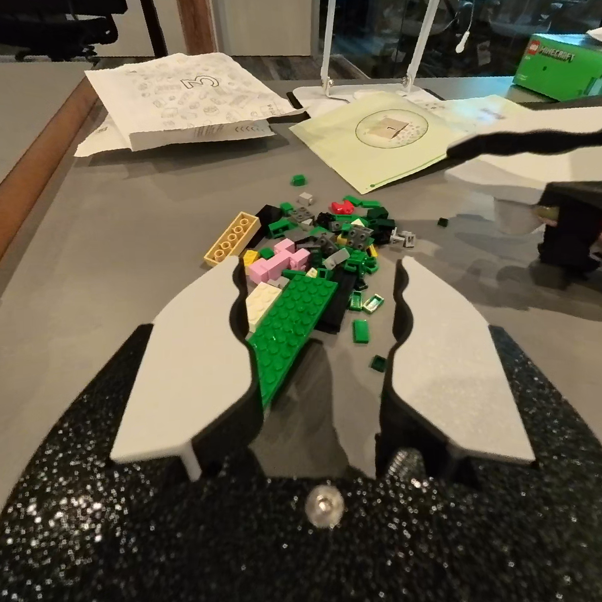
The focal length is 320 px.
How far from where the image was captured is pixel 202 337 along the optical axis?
89mm

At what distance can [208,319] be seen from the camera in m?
0.094

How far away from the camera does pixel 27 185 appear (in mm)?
284

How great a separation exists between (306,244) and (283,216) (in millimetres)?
51

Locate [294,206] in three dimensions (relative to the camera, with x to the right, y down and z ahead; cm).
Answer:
(-0.5, -8.9, 29.4)

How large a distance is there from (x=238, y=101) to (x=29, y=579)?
1.272ft

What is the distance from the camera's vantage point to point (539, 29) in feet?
8.581

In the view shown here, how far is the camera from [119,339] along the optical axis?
0.201m

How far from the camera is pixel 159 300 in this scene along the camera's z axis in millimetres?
220

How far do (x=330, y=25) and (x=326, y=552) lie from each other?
0.533m

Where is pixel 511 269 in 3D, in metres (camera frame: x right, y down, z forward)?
(0.165, -0.026, 0.241)

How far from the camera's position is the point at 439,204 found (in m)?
0.299

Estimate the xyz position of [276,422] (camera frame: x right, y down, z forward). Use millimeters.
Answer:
(-12, 60, 169)

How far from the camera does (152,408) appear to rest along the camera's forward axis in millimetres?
72

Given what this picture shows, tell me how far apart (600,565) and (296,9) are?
4115mm

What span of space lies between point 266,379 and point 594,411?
17.9cm

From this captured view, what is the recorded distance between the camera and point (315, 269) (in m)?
0.229

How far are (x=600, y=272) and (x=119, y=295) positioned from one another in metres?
0.357
